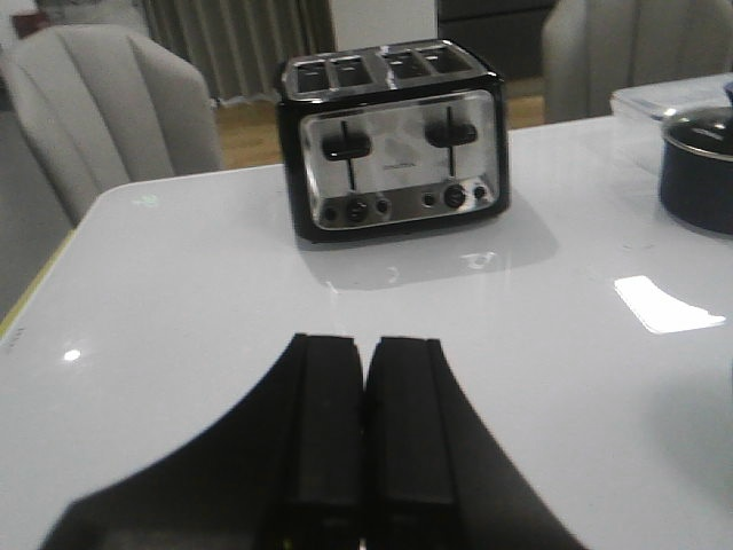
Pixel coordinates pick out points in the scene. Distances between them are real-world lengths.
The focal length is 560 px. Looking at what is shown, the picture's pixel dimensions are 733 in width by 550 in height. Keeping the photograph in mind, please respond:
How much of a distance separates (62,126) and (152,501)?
5.138ft

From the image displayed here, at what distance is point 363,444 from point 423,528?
0.072 ft

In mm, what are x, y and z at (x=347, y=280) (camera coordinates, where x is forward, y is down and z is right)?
(608, 33, -22)

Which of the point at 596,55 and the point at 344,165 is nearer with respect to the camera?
the point at 344,165

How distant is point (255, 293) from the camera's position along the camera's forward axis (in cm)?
60.3

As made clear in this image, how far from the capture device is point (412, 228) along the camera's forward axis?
0.663m

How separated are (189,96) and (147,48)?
169mm

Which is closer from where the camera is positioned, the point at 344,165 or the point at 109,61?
the point at 344,165

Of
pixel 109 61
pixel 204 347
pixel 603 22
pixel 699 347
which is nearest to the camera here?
pixel 699 347

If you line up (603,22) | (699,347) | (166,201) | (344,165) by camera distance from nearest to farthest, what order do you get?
(699,347), (344,165), (166,201), (603,22)

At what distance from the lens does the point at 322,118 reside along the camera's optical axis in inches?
23.48

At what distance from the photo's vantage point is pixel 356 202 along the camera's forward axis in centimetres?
64.4

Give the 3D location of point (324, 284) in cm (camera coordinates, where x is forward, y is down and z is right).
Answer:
(60.4, 3.8, -4.6)

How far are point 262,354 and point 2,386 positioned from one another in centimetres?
23.7

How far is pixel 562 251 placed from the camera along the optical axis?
612 mm

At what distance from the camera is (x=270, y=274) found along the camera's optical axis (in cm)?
63.4

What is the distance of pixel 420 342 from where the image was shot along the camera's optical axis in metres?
0.114

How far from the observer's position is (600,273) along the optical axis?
22.42 inches

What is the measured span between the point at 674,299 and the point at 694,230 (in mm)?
141

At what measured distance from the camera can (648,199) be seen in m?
0.690

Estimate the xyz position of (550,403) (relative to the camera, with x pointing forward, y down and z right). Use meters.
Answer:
(0.430, 0.117, 0.139)

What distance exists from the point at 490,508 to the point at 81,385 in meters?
0.519

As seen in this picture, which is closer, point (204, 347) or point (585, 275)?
point (204, 347)
